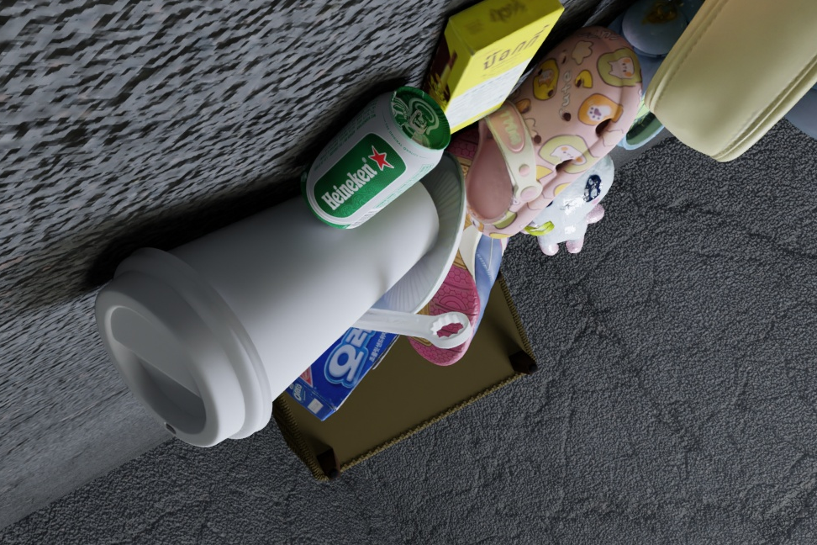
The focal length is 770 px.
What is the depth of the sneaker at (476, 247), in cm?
73.2
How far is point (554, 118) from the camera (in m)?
0.538
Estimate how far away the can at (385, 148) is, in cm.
47.1
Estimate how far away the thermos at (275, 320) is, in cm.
52.6
